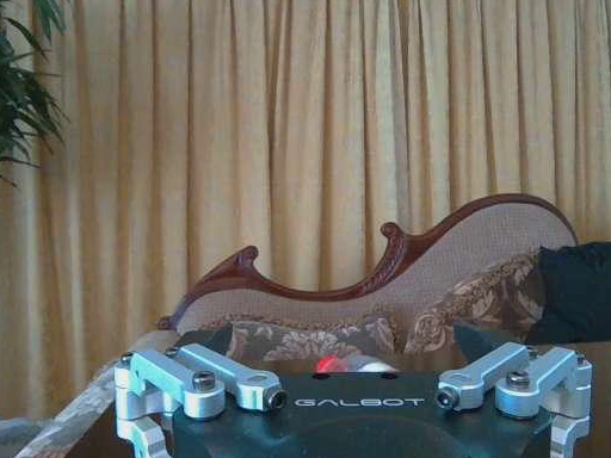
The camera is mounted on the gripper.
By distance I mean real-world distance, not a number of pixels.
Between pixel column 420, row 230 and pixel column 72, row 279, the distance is 172 centimeters.
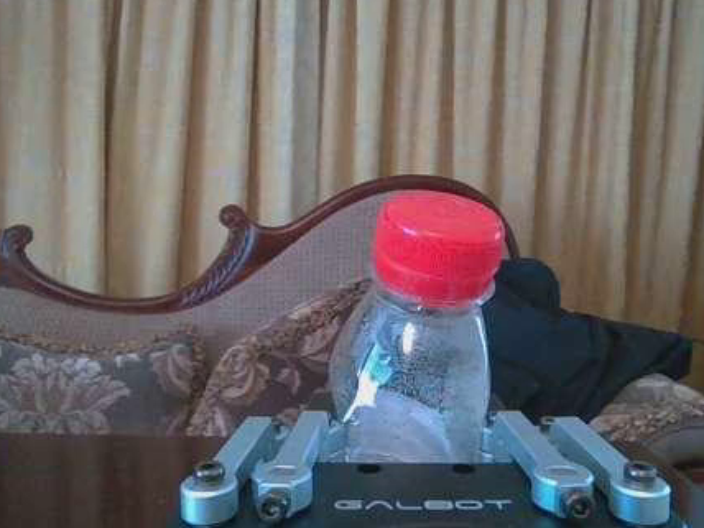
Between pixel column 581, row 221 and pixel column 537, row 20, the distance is 76 centimeters.
